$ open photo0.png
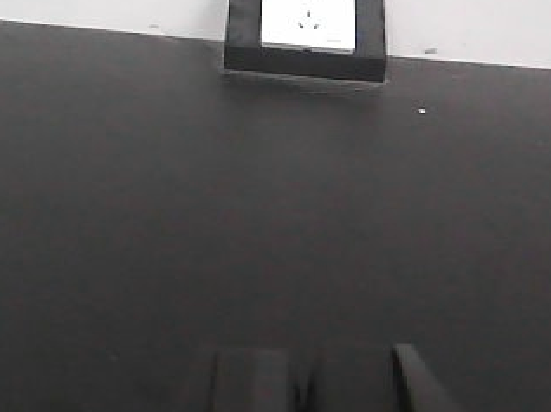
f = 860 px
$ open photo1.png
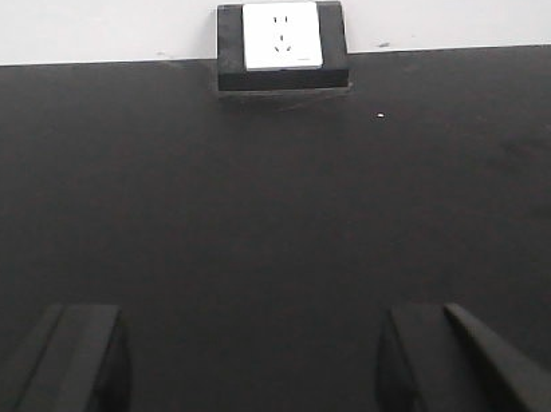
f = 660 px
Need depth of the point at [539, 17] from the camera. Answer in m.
0.790 metres
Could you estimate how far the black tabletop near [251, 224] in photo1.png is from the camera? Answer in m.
0.552 metres
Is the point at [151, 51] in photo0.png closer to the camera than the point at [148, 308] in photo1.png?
nope
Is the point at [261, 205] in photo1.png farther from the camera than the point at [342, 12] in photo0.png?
nope
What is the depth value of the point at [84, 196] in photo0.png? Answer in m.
0.527 metres
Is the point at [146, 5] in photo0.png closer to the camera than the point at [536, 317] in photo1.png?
nope
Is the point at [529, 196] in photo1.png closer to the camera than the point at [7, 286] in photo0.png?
nope
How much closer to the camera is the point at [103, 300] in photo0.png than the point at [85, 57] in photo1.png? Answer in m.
0.362 metres
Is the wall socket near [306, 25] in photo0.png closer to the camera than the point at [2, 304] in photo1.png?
nope
